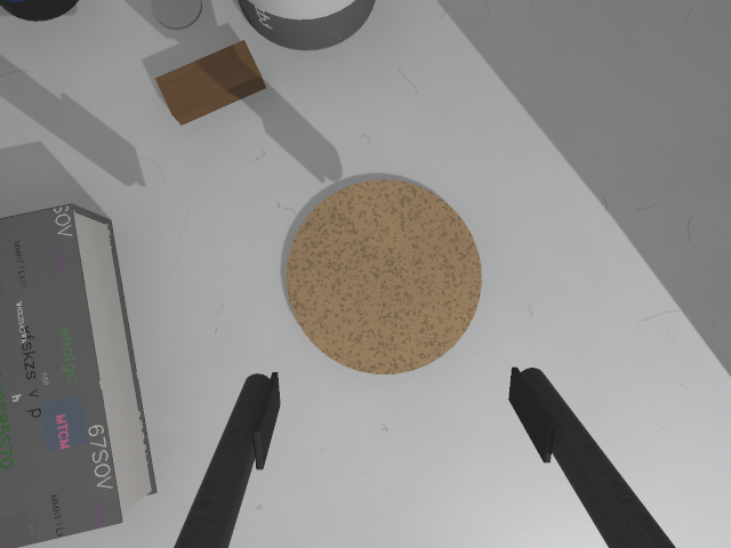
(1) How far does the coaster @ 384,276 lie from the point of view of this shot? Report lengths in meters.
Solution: I'd estimate 0.22 meters.
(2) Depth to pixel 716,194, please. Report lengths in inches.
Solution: Depth: 9 inches.
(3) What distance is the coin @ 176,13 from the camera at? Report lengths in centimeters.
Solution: Approximately 24 centimeters.
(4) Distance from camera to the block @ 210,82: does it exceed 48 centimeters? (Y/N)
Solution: N
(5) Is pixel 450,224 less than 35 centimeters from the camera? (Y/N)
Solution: Y
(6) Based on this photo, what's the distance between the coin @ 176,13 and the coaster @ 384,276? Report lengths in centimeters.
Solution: roughly 18 centimeters
